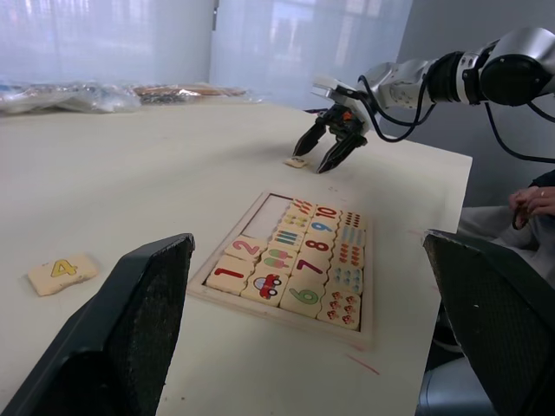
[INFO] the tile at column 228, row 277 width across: 0.027 metres
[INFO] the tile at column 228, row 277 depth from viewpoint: 0.257 metres
